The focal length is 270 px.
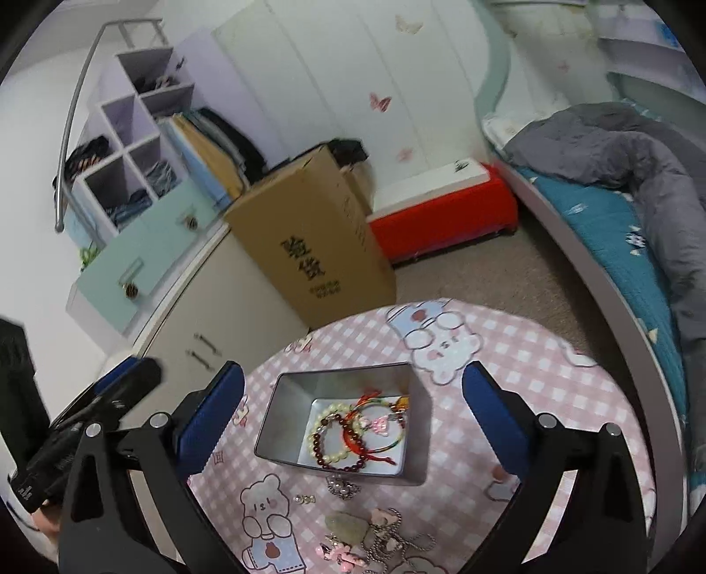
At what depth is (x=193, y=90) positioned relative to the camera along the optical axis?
1.098m

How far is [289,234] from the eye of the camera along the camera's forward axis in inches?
41.22

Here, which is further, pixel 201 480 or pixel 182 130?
pixel 182 130

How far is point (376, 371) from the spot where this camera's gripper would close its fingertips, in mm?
112

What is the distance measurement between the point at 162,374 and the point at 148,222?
0.972 m

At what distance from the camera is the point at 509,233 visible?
1336 millimetres

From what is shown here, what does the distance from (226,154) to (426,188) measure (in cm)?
103.2

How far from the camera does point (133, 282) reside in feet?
2.297

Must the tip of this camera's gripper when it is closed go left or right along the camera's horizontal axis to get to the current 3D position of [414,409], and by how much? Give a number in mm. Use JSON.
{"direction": "right", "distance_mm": 47}

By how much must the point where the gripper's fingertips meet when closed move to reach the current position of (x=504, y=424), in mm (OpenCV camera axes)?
(48, 8, -59)

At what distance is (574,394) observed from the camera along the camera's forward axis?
0.552ft

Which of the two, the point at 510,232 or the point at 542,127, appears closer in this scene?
the point at 542,127

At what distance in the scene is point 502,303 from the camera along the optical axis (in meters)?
1.075

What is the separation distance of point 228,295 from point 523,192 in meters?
1.352

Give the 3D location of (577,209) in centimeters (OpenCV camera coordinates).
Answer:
(75.4, -26.0, 65.3)

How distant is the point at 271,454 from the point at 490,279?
4.078 ft

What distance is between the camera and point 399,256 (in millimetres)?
1480

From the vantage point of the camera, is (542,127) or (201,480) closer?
(201,480)

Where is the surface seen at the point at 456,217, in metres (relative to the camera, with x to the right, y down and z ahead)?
(0.527, -0.354, 1.286)

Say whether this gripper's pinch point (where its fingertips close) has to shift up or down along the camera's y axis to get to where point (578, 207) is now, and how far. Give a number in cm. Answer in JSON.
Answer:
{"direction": "up", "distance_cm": 30.6}

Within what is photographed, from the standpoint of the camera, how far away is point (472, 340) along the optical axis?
26.3cm

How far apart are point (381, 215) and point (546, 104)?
49.86 inches

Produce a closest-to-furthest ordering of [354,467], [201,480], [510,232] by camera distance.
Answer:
1. [354,467]
2. [201,480]
3. [510,232]

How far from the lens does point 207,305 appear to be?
884mm

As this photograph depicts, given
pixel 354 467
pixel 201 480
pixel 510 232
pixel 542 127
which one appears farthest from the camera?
pixel 510 232

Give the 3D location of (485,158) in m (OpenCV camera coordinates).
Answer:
(0.794, -0.773, 1.360)

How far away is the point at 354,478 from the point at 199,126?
4.867 feet
